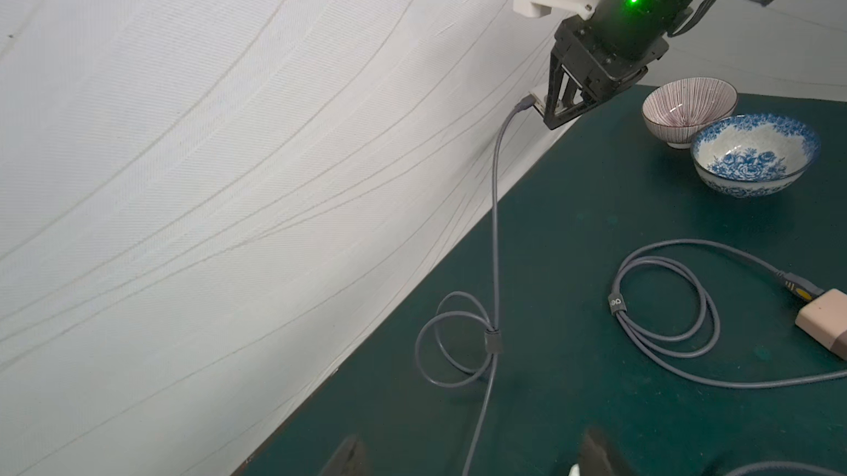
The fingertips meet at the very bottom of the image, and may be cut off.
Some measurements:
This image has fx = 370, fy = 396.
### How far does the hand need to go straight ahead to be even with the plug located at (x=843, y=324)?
roughly 7.5 in

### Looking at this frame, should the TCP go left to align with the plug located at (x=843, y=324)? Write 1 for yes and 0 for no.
0

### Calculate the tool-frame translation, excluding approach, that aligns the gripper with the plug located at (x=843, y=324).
right: 13.0 in, down: 4.2 in

